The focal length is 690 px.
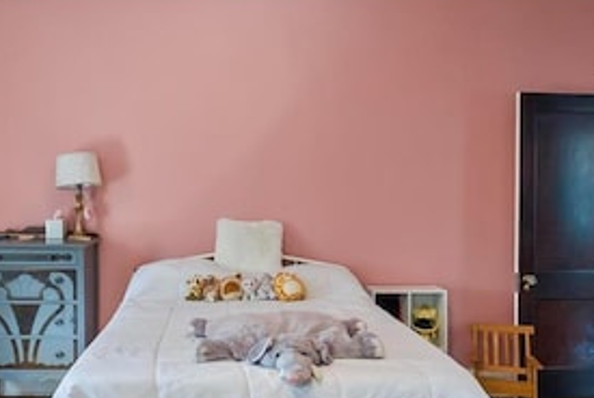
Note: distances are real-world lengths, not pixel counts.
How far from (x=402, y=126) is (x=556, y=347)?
5.64ft

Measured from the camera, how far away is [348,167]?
4468 mm

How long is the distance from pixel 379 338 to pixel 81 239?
2.25 metres

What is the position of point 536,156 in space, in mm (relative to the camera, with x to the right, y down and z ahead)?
(1517, -266, 4333)

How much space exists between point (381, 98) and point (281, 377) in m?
2.59

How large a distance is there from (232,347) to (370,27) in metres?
2.64

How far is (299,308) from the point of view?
352cm

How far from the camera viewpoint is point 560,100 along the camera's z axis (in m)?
4.32

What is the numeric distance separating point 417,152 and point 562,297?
130cm

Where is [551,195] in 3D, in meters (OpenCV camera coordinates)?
(1.62, -0.02, 4.36)

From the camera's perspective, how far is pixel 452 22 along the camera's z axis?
4.44 metres

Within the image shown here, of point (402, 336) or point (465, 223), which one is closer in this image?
point (402, 336)

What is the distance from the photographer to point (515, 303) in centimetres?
442

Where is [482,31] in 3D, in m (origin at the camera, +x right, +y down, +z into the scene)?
(1.21, -1.09, 4.45)

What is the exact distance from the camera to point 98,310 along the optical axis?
446 cm

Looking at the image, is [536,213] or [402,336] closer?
[402,336]

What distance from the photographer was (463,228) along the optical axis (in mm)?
4471

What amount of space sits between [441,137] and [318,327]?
214cm

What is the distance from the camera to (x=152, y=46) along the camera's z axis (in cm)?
444

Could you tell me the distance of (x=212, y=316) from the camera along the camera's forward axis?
3140mm
